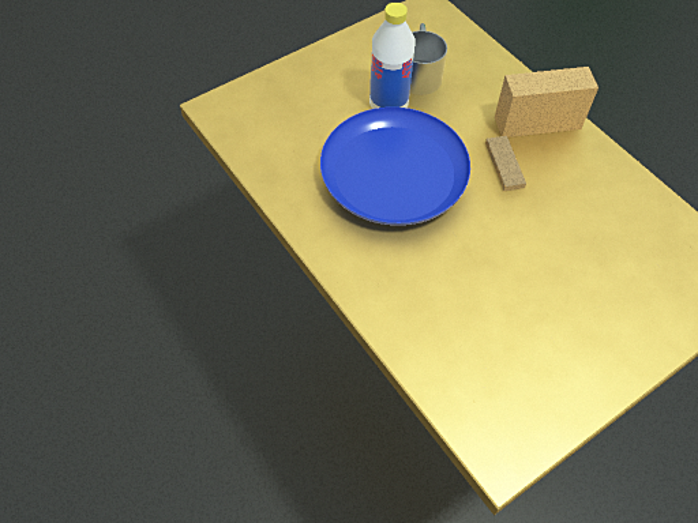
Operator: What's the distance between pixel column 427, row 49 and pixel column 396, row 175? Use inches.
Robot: 9.7
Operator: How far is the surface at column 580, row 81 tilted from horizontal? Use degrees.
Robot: 0
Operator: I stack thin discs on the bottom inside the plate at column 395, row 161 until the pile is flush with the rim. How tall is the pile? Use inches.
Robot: 0.9
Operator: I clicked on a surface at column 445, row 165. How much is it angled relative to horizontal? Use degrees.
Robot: 1
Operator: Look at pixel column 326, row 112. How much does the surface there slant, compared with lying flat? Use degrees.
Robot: 0
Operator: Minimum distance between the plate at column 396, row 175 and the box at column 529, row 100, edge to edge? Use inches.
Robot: 2.9
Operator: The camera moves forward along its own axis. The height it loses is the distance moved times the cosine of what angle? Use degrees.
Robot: 32
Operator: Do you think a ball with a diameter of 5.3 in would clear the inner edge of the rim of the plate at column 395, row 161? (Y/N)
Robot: Y
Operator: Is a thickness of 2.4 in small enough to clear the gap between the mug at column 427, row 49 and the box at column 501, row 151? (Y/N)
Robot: Y
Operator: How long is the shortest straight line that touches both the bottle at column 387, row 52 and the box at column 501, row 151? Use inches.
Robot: 5.3
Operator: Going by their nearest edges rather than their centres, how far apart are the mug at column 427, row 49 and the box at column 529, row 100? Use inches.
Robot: 4.0
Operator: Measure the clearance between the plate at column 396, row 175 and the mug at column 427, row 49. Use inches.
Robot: 2.4
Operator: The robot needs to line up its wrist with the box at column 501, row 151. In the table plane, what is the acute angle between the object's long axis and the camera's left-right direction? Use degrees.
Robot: 79
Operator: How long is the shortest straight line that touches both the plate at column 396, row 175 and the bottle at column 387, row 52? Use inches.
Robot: 0.3
